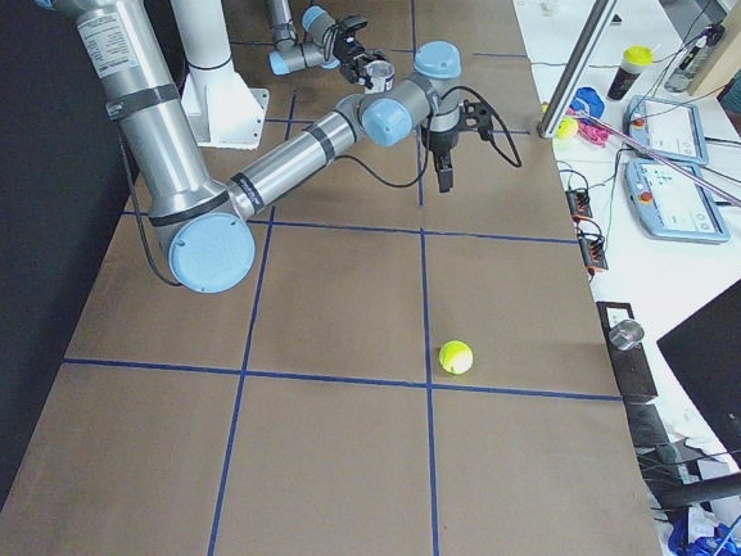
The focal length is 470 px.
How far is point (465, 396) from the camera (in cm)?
99.3
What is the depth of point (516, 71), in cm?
163.1
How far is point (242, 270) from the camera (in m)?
0.670
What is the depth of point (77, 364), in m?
1.032
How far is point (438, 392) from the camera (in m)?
0.999
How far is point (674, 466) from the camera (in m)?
0.991
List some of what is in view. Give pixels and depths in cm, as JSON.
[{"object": "orange black circuit board", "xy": [595, 257], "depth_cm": 127.6}, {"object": "reacher grabber stick", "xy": [740, 202], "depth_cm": 137.9}, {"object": "small metal cup", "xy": [626, 334], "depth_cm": 108.1}, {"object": "blue cloth", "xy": [584, 99], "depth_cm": 167.3}]
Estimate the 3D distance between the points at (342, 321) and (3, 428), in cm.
75.6
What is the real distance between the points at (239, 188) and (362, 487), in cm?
60.1
